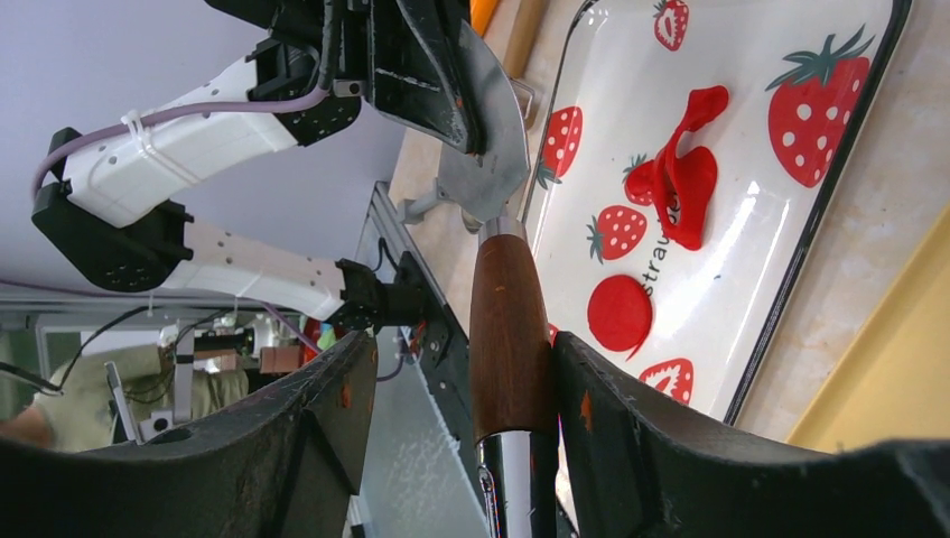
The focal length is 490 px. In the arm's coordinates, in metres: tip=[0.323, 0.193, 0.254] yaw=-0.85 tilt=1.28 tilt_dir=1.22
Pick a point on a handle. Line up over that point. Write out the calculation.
Handle: at (509, 358)
Spot straight below the gripper: (819, 338)
Offset right in the picture ≈ 0.021 m (measured in the arm's xy plane; from this camera angle, the point appears left of the landing spot)
Offset up in the picture ≈ -0.005 m
Picture right, in the arm's axes = (cos(yaw), sin(yaw)) = (cos(-0.85), sin(-0.85)) = (0.660, -0.751)
Picture up, in the arm's axes = (-sin(yaw), cos(yaw)) = (0.751, 0.660)
Move = offset right × picture right + offset up × picture up = 0.021 × (0.660, -0.751) + (-0.005) × (0.751, 0.660) = (0.010, -0.019) m
New position = tip + move = (0.323, 0.193) + (0.010, -0.019) = (0.333, 0.174) m
Length of the move = √(0.010² + (-0.019)²) = 0.021 m
Lined up before moving (within 0.02 m)? 0.021 ≥ 0.02, so no
